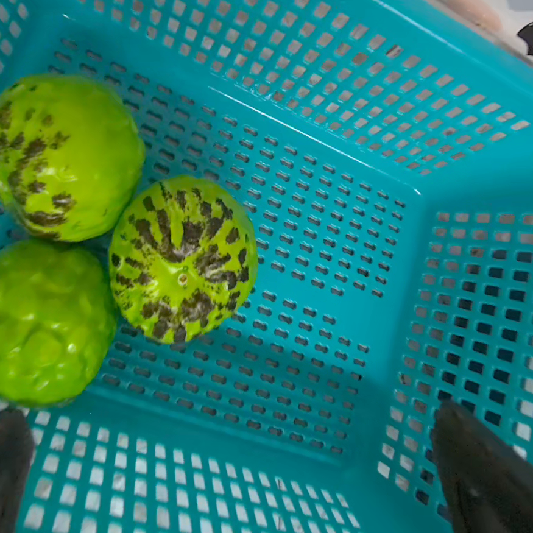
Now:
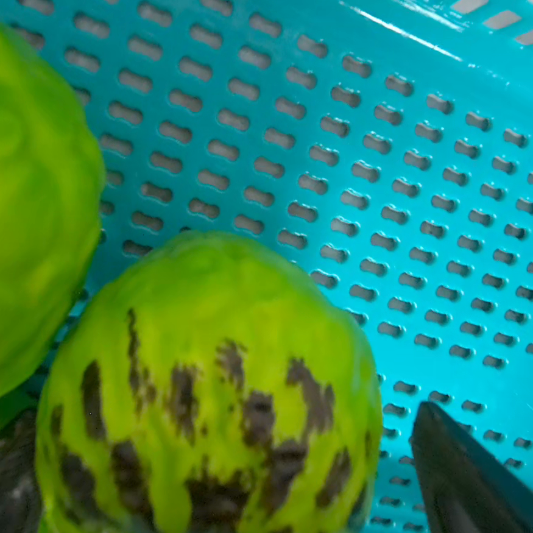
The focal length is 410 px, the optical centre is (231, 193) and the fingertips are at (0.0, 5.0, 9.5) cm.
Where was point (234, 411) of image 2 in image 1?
[198, 205]
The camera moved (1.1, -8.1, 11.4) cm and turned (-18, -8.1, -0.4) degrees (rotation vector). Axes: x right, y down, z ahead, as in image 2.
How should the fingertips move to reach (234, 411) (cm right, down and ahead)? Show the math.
Same point in image 1: (198, 205)
Lens distortion: small
Without the rotation = (198, 205) rotated by (18, 8.1, 0.4) degrees = (257, 73)
Parallax in y = 73 − 411 = -338 px
Pixels from centre = 73 − 193 = -120 px
Depth = (focal length × move down − pixels from centre × move ahead) / parallax = (410 × (-8.1) − (-120) × 11.4) / (-338) = (-3321 − (-1368)) / (-338) = -1953 / (-338) = 5.8 cm
Right of the camera ≈ 0.0 cm
Down from the camera ≈ 2.9 cm
Offset = (right, down, depth) − fingertips = (0.0, 2.9, 5.8) − (0.0, 5.0, 9.5) = (0.0, -2.1, -3.7) cm
Would the fingertips close on that exact spot? no
